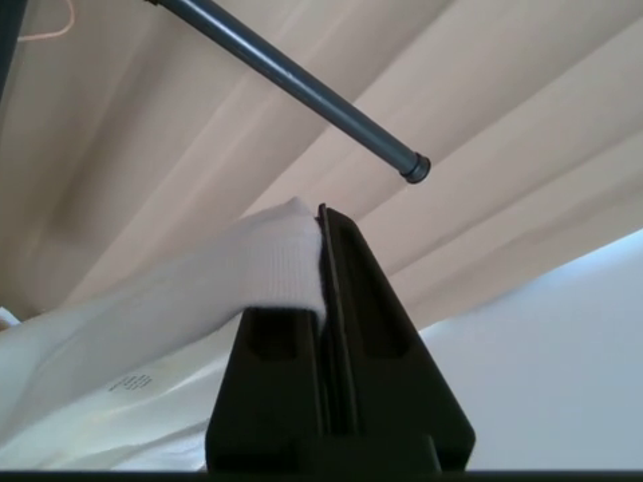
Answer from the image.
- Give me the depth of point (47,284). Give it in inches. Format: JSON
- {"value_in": 39.3}
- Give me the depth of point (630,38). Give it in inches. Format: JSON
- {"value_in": 22.7}
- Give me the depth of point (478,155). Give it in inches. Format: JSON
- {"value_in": 28.0}
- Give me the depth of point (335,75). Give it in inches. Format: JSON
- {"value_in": 23.2}
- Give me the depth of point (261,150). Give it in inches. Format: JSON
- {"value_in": 27.4}
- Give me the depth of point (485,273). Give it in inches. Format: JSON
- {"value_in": 38.0}
